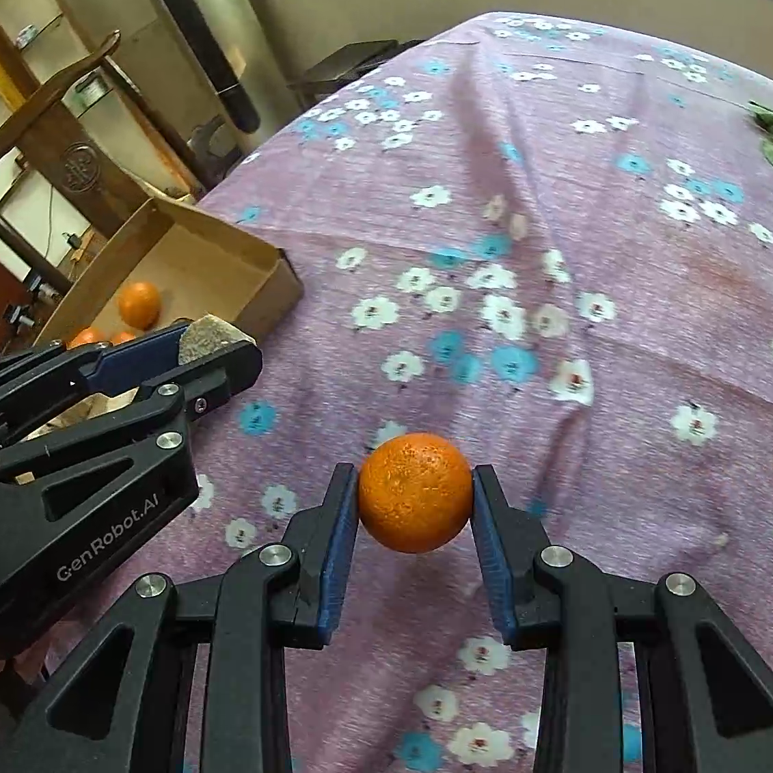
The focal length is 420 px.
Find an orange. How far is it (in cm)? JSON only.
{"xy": [414, 493], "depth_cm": 10.6}
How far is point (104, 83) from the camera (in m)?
1.12
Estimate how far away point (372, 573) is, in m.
0.17
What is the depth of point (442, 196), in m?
0.28
